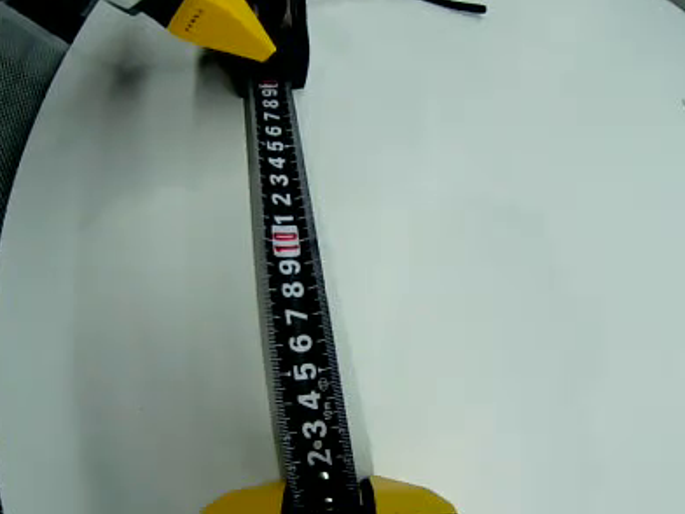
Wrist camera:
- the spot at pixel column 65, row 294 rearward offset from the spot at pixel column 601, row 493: 3.1 cm.
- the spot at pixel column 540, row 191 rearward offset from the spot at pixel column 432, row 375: 3.5 cm.
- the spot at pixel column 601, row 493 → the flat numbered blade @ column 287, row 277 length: 17.0 cm.
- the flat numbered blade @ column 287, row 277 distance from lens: 13.2 cm.
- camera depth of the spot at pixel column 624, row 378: 13.1 cm.
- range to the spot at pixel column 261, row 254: 14.1 cm.
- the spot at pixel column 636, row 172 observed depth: 18.1 cm.
